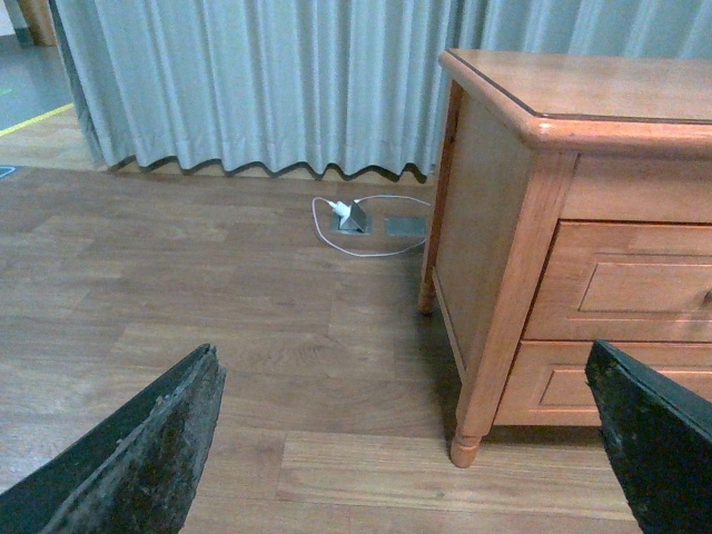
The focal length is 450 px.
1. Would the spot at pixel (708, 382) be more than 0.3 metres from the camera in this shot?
yes
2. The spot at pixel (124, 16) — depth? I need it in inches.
49.2 inches
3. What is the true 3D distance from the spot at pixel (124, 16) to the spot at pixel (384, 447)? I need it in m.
1.349 metres
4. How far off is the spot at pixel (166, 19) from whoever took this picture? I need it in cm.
125.8 centimetres
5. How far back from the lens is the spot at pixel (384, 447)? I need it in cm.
68.3 centimetres
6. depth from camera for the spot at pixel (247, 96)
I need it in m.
1.384 metres
